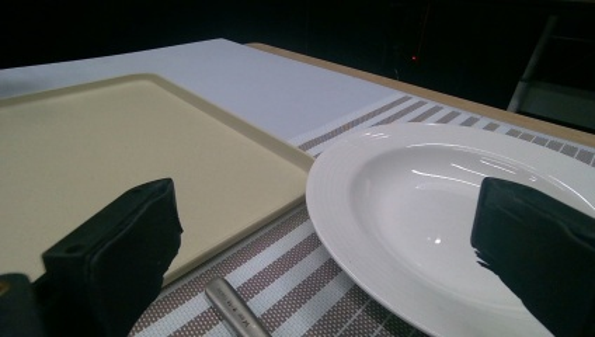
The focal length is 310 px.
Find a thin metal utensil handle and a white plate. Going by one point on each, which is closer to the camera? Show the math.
Thin metal utensil handle: pixel (226, 299), depth ≈ 15.9 cm
White plate: pixel (395, 179), depth ≈ 24.0 cm
Depths: 15.9 < 24.0
Closer: thin metal utensil handle
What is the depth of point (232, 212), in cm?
21.9
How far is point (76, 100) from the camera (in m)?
0.393
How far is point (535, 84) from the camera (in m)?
1.392
